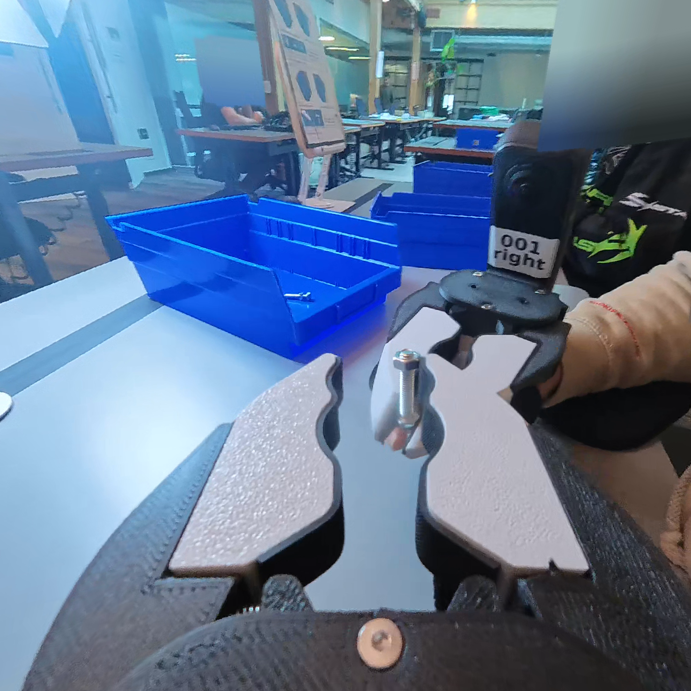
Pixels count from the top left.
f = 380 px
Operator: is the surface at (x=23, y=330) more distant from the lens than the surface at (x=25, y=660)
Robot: Yep
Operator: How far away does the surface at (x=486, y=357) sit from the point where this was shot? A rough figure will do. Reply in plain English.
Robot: 0.18 m or so.
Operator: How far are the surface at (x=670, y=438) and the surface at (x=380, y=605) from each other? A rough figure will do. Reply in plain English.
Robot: I'd say 0.34 m.
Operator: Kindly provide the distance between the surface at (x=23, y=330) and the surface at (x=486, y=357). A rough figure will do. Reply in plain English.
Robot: It comes to 0.52 m.
